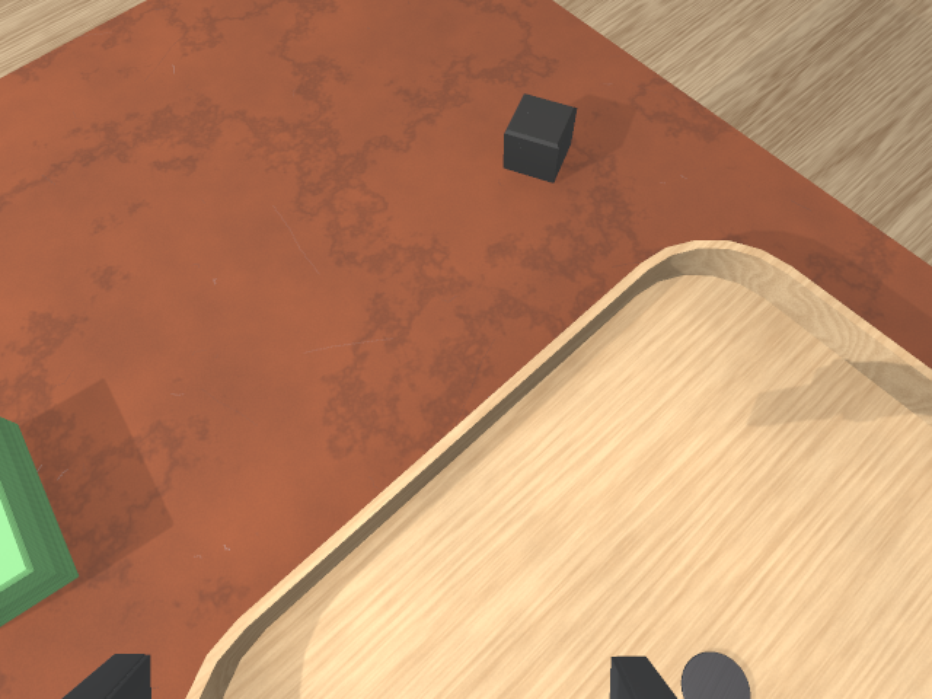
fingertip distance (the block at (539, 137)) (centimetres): 23.2
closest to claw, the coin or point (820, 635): coin
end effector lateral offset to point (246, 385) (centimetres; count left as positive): 7.4
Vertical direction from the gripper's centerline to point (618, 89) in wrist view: up
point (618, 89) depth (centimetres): 32.2
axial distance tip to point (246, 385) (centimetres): 15.4
